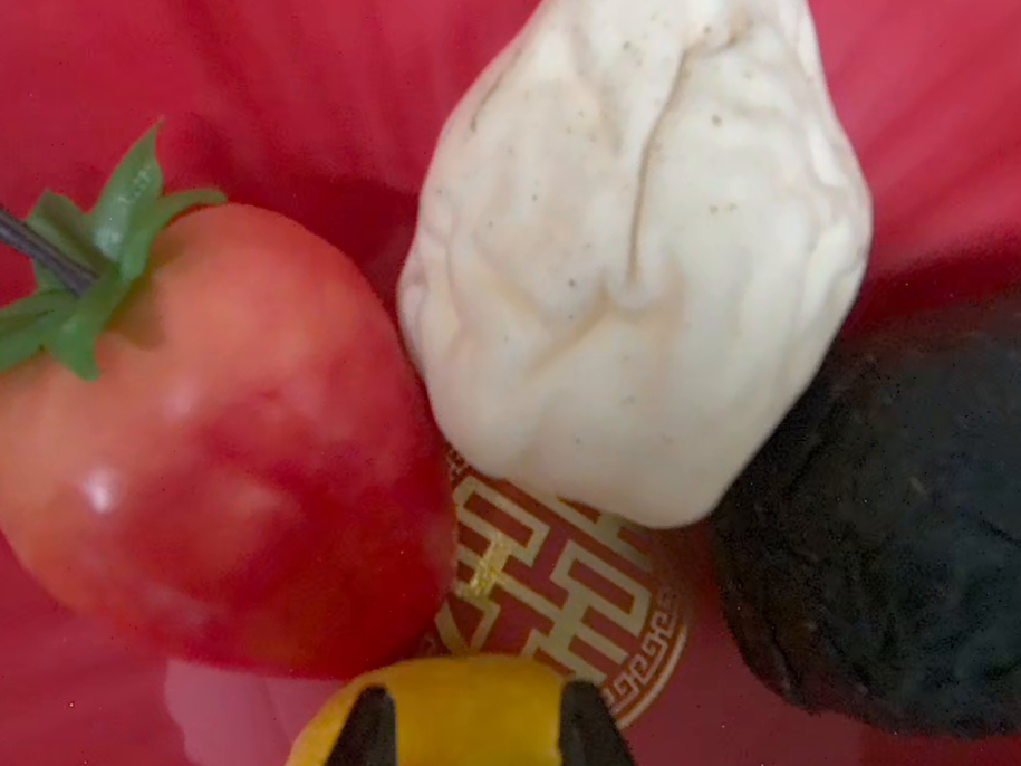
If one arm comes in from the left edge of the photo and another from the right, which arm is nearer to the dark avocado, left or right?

Right.

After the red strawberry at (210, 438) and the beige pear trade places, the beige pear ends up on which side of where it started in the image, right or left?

Left.

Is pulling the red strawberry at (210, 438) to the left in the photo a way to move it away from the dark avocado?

Yes.

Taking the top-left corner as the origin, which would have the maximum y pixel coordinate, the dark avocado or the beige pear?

The dark avocado.

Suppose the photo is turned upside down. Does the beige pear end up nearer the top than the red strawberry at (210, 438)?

No.

